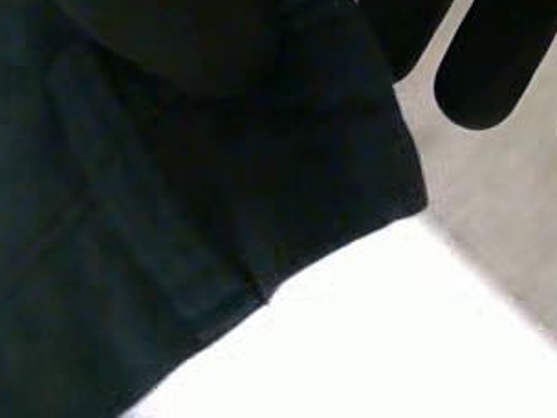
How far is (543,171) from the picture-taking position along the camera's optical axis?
2.339ft

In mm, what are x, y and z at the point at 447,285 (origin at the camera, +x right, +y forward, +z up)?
(173, 728, -78)

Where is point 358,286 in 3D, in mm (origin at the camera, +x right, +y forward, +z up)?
(74, 664, -71)

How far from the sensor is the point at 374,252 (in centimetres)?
70.6

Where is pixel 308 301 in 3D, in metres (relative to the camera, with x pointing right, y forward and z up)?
(0.027, 0.624, -0.078)

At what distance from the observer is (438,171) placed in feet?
2.524

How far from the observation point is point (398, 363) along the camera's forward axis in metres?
0.628

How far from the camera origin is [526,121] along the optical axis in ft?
2.327

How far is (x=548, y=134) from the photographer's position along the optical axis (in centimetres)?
70.1

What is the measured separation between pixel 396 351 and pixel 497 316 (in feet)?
0.519

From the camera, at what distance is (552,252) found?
2.392 feet

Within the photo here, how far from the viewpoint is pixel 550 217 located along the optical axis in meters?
0.721

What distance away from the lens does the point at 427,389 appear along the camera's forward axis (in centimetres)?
62.6
